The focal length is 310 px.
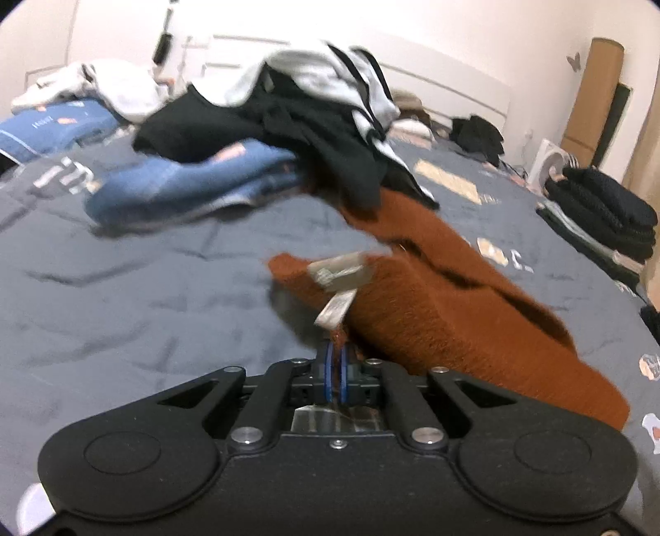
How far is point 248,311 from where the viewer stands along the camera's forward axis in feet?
0.702

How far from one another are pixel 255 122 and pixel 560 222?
0.831 m

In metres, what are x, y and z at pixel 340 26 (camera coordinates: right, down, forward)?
(0.013, -1.260, 1.214)

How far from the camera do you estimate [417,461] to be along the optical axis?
50 millimetres

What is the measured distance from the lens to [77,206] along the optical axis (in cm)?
25.1

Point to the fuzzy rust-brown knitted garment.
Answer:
[433, 313]

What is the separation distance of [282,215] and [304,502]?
1.064ft

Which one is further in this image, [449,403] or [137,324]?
[137,324]

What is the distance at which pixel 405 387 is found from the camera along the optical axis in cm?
8.2

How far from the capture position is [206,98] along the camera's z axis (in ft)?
1.563

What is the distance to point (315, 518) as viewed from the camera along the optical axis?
3.7 centimetres

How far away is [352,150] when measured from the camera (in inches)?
14.94

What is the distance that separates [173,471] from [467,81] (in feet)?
6.296

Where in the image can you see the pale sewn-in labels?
[340, 273]

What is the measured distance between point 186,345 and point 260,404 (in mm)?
130

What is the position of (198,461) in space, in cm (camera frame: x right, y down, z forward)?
(-2.7, 3.7, 4.7)

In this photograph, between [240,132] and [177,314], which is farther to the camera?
[240,132]

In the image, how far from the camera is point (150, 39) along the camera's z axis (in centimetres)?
112.3

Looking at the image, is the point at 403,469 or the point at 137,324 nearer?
the point at 403,469
